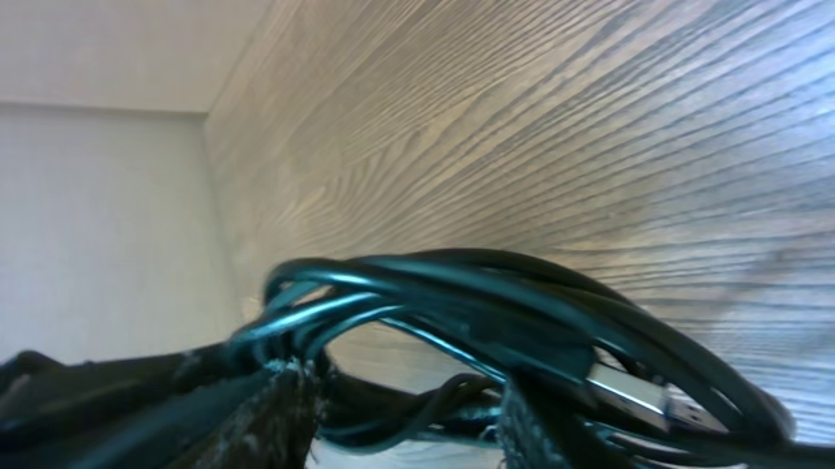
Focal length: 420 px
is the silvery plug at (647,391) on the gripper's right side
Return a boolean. True
